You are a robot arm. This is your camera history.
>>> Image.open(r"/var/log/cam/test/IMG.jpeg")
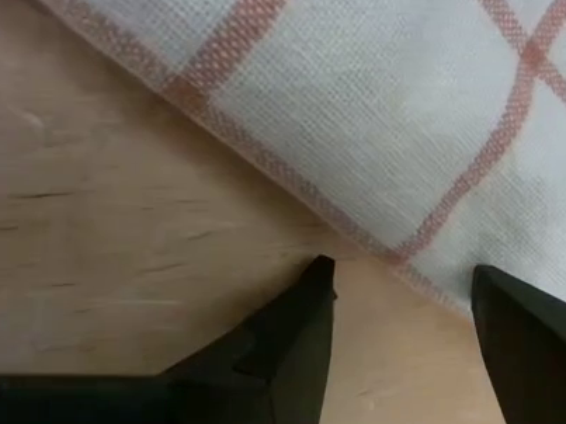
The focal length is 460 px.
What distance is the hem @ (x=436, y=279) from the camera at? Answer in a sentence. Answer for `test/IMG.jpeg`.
It's about 10.0 centimetres away.
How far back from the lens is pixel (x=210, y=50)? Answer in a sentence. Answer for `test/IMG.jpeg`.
Its depth is about 7.7 centimetres.
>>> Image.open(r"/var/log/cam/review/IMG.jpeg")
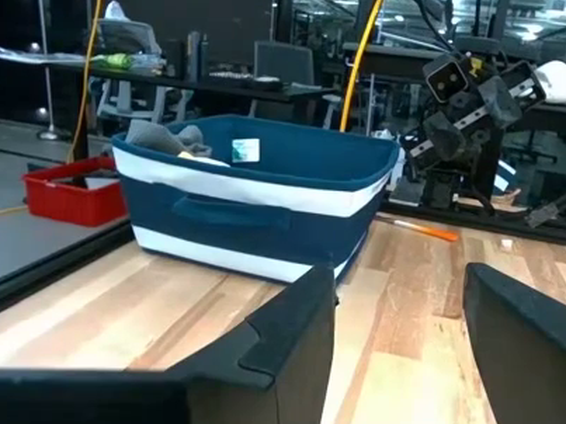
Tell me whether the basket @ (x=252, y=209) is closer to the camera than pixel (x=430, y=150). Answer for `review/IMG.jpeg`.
Yes
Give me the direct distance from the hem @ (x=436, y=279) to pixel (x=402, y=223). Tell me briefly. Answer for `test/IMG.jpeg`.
Looks like 1.7 centimetres.
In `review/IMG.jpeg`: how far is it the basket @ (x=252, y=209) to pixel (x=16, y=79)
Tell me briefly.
Somewhere around 426.0 centimetres.
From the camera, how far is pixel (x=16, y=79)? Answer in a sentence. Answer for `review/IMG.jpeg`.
Pixel (x=16, y=79) sits about 401.0 centimetres away.
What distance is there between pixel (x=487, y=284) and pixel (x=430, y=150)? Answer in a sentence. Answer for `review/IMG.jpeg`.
It's about 53.3 centimetres.
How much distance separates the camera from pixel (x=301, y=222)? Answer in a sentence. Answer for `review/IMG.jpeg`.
It's roughly 46.2 centimetres from the lens.
